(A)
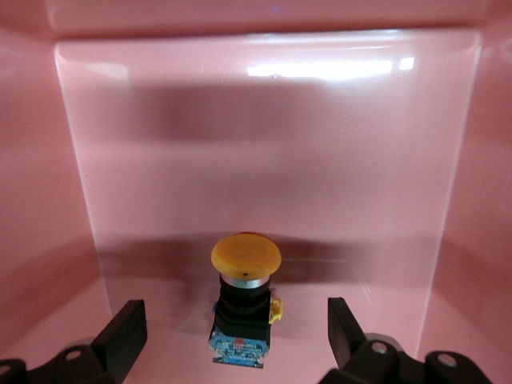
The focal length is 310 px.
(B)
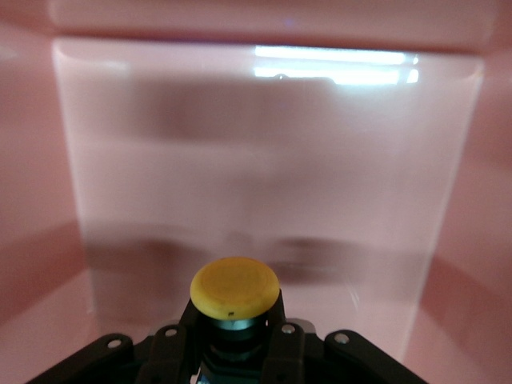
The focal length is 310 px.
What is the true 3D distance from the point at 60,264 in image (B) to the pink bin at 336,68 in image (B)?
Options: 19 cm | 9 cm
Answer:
19 cm
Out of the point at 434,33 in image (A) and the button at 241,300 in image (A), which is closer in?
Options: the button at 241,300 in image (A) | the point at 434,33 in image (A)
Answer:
the point at 434,33 in image (A)
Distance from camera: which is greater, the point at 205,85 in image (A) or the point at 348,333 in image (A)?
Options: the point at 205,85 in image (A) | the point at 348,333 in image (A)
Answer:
the point at 205,85 in image (A)
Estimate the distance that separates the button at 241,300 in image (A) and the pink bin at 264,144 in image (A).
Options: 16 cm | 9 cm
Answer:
9 cm
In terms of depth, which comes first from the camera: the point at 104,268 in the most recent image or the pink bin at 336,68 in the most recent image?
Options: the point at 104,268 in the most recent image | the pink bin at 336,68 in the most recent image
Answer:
the pink bin at 336,68 in the most recent image
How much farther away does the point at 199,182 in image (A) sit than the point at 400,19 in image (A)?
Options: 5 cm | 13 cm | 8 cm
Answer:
5 cm
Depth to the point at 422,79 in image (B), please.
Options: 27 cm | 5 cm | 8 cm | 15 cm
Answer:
15 cm
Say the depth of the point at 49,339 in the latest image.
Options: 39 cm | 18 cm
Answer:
18 cm
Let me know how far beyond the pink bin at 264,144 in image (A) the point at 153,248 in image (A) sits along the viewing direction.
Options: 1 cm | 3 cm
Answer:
3 cm
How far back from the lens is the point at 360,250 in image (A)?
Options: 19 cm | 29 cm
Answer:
19 cm
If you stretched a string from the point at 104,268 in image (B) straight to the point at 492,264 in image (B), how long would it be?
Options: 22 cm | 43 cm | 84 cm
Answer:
22 cm
